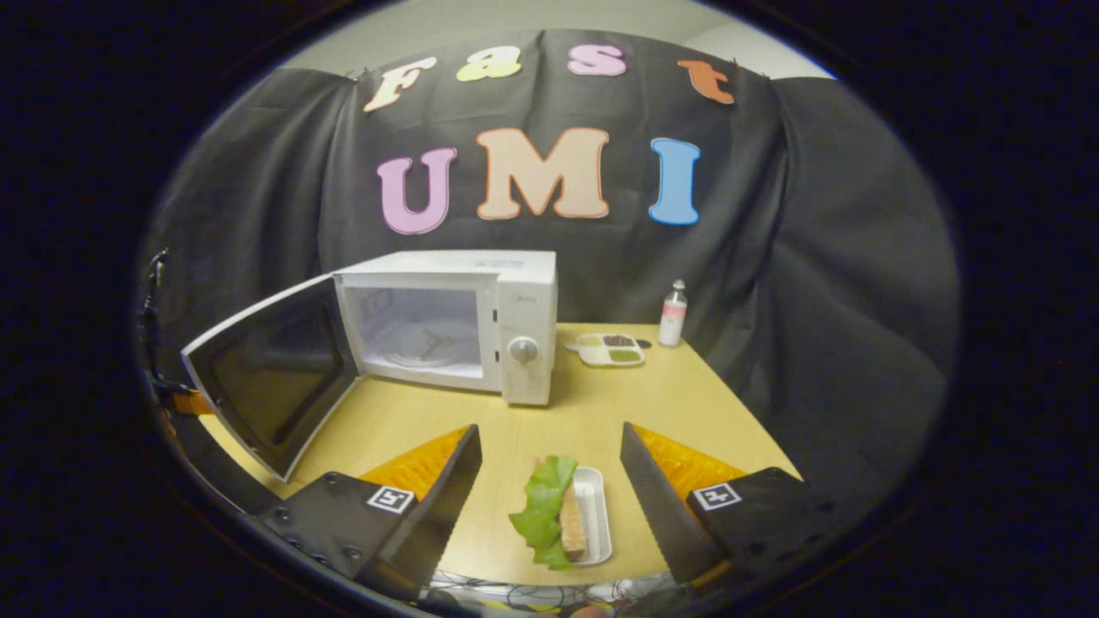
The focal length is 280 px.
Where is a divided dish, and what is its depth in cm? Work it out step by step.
Pixel: (611, 349)
Edges: (574, 350), (642, 350)
Span in the image = 642 - 574 = 68 px
Actual span ≈ 17.6 cm
Depth = focal length · actual span / span in the image = 280 · 17.6 / 68 = 72.5 cm
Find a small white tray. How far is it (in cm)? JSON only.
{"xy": [594, 514], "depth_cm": 24.3}
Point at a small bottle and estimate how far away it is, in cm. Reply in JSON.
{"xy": [674, 313], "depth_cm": 65.8}
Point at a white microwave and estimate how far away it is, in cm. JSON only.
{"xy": [481, 322], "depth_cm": 43.1}
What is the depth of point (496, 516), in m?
0.24
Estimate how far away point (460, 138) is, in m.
0.62
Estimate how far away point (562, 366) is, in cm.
60.7
